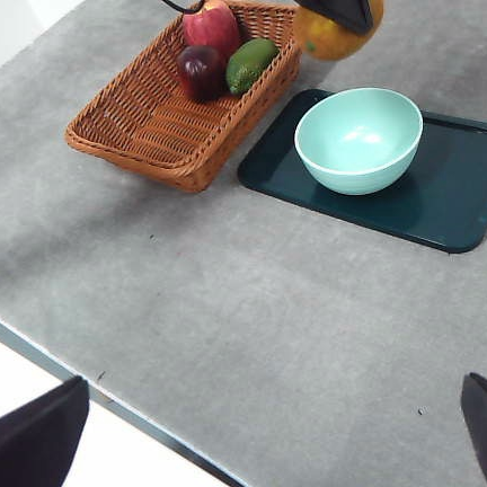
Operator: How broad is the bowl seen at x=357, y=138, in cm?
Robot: It measures about 11.8 cm.
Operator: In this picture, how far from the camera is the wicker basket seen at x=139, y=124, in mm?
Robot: Depth: 634 mm.
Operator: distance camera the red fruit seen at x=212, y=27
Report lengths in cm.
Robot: The camera is 61.7 cm from the red fruit seen at x=212, y=27.
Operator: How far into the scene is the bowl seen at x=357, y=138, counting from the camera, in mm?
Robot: It's roughly 528 mm from the lens.
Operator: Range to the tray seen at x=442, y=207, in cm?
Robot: I'd estimate 48.0 cm.
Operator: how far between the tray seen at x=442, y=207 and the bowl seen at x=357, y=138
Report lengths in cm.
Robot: I get 11.7 cm.
